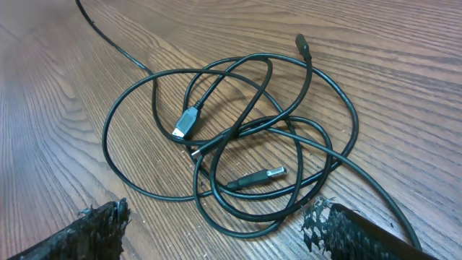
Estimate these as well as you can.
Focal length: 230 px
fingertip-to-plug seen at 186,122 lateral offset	4.3 cm to the left.
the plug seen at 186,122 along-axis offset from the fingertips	14.2 cm.
